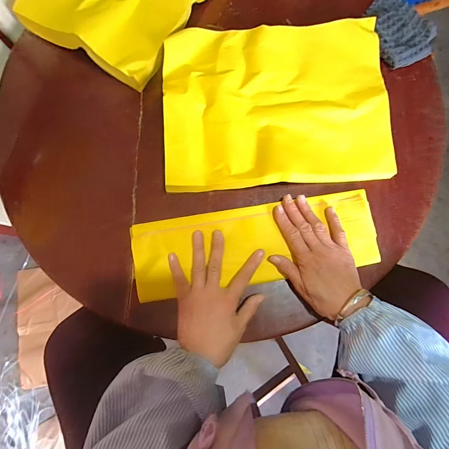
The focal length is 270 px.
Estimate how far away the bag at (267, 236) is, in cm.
40.3
